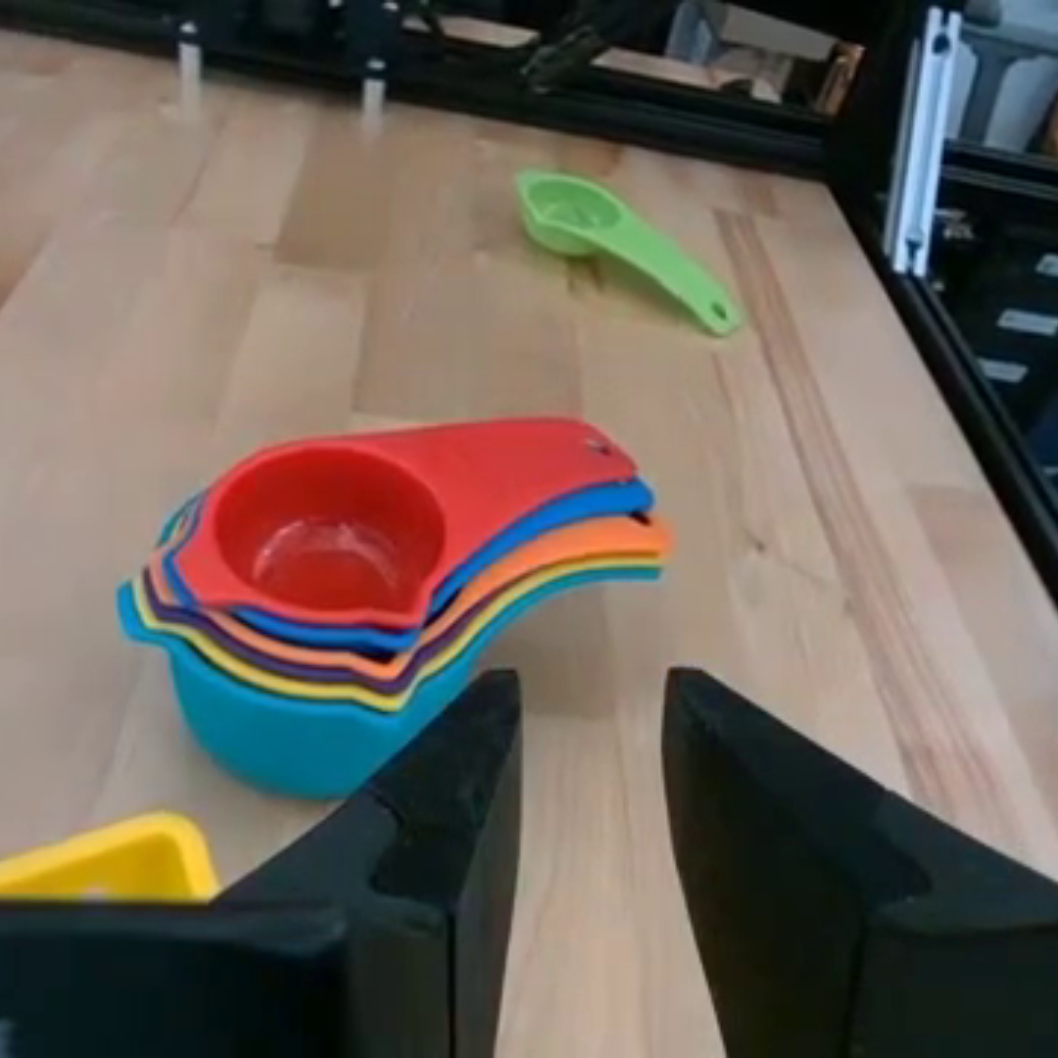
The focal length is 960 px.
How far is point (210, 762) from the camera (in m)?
0.26
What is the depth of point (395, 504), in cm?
25.4
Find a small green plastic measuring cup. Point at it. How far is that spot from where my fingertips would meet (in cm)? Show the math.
Where the fingertips would meet: pixel (587, 707), depth ≈ 11.0 cm
Small green plastic measuring cup: pixel (580, 221), depth ≈ 48.1 cm
Forward = object depth − fingertip depth = 48.1 − 11.0 = 37.1 cm
Right of the fingertips ≈ 3.1 cm
Down from the fingertips ≈ -18.0 cm
Total distance = √(forward² + right² + down²) = √(37.1² + 3.1² + (-18.0)²) = 41.4 cm
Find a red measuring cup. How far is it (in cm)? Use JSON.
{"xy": [345, 518], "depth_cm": 25.8}
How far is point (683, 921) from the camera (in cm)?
25.0
